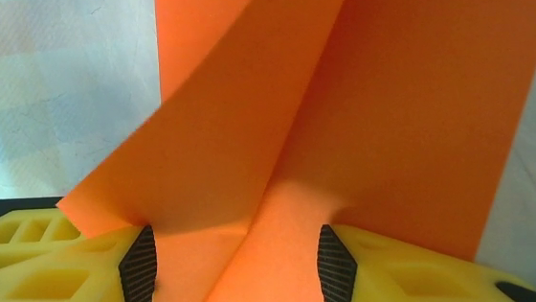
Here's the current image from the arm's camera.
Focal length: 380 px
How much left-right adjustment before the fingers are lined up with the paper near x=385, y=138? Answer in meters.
It comes to 0.030 m right.
